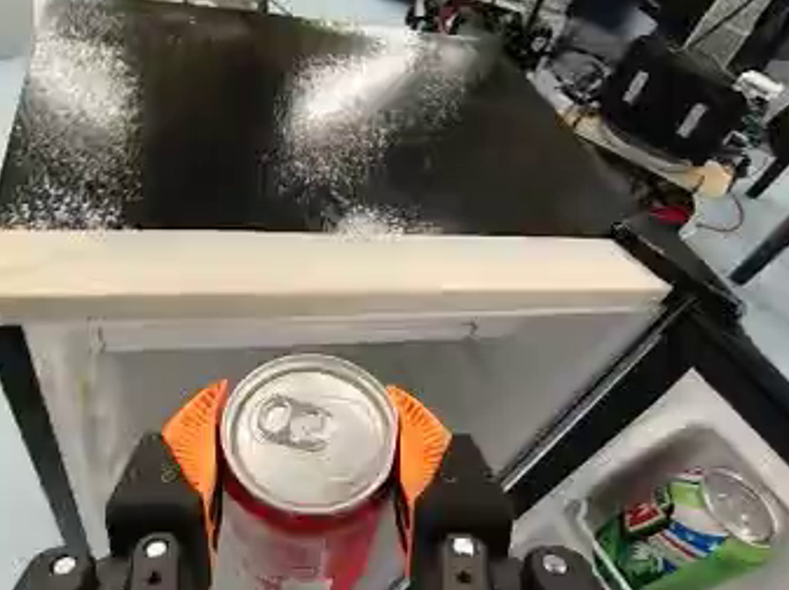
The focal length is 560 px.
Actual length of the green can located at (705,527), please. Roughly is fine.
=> 11 centimetres
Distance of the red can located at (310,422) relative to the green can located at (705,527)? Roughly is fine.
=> 32 centimetres
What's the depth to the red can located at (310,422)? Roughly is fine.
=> 16 centimetres
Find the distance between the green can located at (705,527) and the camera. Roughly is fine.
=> 34 centimetres
